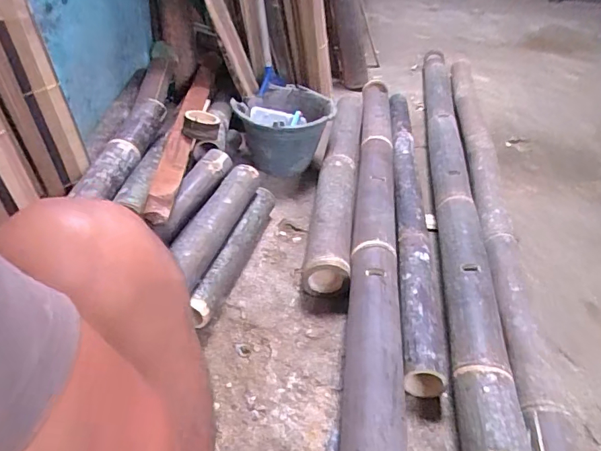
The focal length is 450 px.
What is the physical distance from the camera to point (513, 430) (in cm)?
60.0

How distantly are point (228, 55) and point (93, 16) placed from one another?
1.199 feet

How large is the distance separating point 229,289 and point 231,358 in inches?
4.92

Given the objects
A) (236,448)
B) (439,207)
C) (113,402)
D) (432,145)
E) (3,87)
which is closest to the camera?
(113,402)

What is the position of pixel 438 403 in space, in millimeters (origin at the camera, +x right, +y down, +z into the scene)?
(217, 280, 710)

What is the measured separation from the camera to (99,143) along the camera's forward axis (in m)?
1.03

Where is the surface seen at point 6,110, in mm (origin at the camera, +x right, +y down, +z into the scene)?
(-505, -198, 777)

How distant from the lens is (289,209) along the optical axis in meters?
1.10

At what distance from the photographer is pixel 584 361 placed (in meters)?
0.78

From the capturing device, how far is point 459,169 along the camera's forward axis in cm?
107.9

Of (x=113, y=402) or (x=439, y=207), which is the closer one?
(x=113, y=402)

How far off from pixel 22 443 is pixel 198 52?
1403 mm

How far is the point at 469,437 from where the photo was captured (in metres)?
0.61

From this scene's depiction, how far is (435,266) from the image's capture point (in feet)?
2.91

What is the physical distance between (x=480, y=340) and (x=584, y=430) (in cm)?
21.2

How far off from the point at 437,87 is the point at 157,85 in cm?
89.0

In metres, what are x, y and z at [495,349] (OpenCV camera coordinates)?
(0.298, 0.190, 0.691)

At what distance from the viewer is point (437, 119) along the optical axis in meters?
1.35

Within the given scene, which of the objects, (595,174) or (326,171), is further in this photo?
(595,174)

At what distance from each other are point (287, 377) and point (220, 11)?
3.162ft

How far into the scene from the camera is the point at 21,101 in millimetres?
769

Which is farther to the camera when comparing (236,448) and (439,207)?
(439,207)

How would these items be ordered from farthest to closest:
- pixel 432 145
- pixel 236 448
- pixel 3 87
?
pixel 432 145 → pixel 3 87 → pixel 236 448
